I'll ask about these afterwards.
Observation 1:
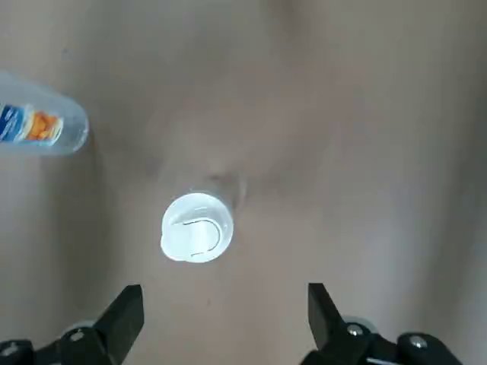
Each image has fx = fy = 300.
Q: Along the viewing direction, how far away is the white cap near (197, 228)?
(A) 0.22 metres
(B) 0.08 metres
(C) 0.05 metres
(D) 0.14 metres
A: (A)
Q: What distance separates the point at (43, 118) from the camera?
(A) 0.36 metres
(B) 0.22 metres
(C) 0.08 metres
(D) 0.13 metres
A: (A)
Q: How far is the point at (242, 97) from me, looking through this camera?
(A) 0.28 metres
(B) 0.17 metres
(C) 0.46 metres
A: (C)
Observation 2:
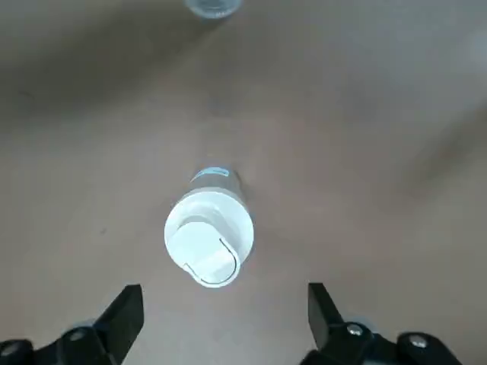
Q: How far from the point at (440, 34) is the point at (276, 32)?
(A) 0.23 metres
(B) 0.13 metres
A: (A)
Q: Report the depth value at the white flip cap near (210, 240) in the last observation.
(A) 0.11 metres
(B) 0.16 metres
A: (B)
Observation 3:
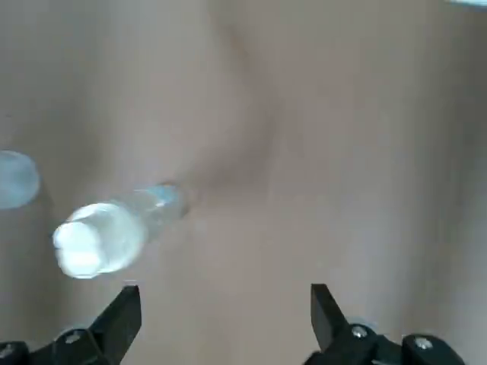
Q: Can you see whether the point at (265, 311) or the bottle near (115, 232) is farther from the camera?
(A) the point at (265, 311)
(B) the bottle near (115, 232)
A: (A)
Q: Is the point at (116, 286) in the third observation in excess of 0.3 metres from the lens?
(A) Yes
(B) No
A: (A)
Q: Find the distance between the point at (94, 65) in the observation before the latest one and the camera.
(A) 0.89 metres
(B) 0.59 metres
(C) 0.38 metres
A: (C)
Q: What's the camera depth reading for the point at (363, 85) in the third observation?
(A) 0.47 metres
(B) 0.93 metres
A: (A)
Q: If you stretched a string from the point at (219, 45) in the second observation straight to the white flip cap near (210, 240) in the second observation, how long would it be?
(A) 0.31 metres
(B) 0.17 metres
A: (A)
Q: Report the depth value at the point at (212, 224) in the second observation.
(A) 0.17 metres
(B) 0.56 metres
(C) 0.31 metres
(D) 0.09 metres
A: (A)
